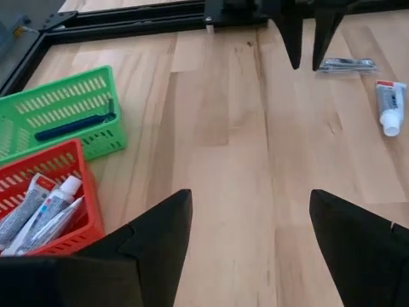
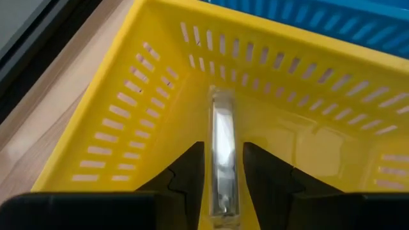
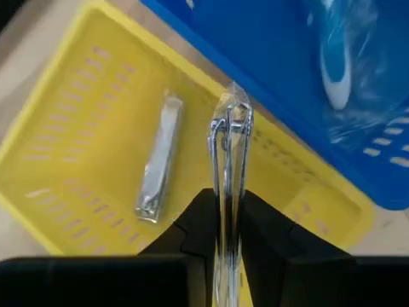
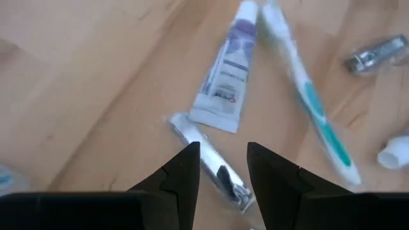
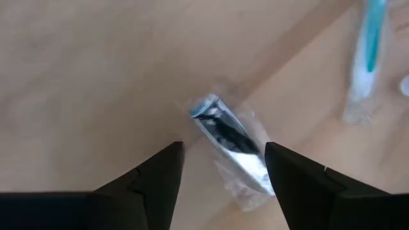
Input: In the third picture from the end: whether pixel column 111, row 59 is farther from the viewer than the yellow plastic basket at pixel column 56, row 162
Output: No.
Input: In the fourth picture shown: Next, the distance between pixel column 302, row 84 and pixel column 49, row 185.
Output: 18.5 centimeters.
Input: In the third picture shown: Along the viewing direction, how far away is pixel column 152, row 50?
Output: 12.0 centimeters.
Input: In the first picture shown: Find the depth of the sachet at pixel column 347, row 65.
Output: 37.3 centimeters.
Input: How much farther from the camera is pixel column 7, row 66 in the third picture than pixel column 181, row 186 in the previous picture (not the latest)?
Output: 13.2 centimeters.
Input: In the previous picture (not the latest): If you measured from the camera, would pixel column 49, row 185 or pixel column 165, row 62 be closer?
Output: Pixel column 49, row 185.
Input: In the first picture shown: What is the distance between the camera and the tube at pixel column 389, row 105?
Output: 30.8 centimeters.
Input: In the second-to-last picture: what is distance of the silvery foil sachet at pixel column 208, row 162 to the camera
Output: 13.9 centimeters.
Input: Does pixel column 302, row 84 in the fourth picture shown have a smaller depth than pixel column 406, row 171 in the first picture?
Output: Yes.
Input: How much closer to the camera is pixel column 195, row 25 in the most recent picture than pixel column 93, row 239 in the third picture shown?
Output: 5.9 centimeters.
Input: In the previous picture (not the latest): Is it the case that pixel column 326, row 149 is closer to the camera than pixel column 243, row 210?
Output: No.
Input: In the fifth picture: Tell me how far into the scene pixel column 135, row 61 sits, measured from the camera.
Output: 9.2 centimeters.
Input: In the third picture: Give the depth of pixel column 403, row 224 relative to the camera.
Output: 15.3 centimeters.
